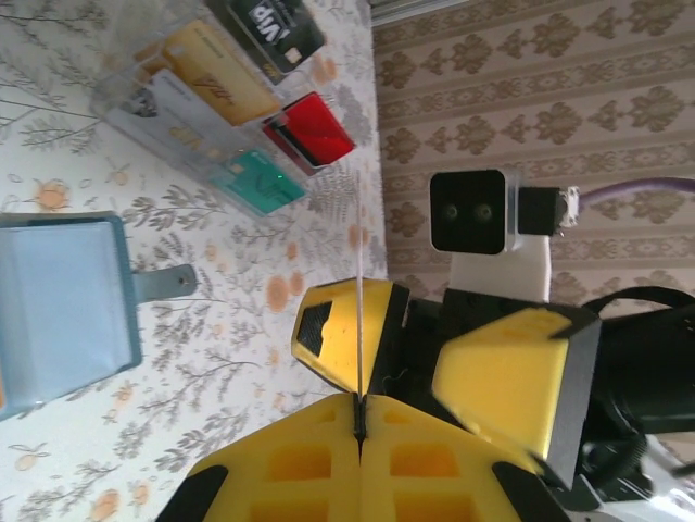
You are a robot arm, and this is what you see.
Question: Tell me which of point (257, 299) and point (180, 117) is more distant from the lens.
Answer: point (257, 299)

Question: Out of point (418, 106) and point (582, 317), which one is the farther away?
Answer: point (418, 106)

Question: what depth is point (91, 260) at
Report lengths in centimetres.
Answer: about 25.8 cm

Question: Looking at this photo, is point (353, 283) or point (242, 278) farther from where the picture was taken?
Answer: point (242, 278)

